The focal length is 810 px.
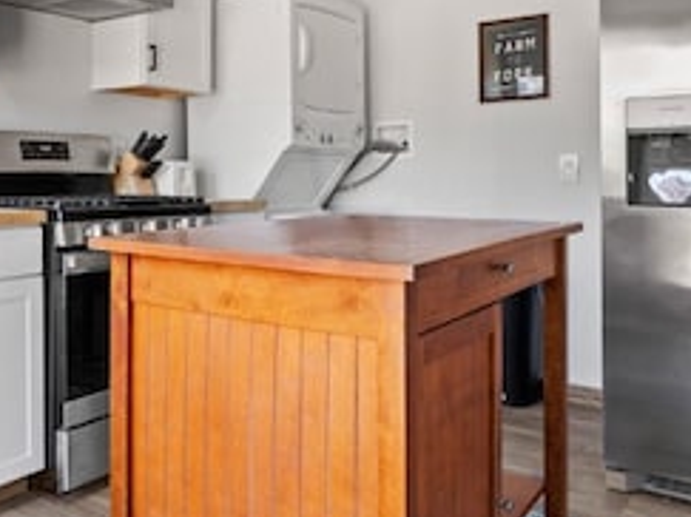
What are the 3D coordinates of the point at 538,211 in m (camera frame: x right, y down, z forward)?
(0.84, -0.23, 3.90)

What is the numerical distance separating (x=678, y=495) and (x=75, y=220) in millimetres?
2127

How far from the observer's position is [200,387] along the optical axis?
1.28m

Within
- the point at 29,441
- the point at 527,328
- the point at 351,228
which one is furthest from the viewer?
the point at 527,328

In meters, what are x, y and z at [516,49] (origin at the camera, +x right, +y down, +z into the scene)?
(0.75, -0.97, 3.86)

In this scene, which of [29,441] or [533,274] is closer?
[533,274]

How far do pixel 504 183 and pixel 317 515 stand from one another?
2964mm

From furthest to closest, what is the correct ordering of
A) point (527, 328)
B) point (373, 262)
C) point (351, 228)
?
point (527, 328) → point (351, 228) → point (373, 262)

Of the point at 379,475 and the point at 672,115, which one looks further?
the point at 672,115

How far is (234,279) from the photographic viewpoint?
1223 millimetres

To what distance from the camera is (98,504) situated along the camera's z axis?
8.22ft

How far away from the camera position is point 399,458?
1.11m

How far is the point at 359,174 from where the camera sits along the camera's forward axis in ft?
14.2

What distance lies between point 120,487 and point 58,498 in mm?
1305

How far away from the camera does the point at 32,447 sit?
244 cm

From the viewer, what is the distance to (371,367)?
1122mm

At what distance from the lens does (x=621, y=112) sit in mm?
2789

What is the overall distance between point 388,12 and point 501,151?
93 cm

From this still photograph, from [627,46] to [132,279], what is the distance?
2022mm

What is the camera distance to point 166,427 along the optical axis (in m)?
1.33

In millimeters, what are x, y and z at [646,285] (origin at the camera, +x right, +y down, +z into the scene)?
(924, 76, 2801)

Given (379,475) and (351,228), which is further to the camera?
(351,228)

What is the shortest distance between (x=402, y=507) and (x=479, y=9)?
3.27 meters
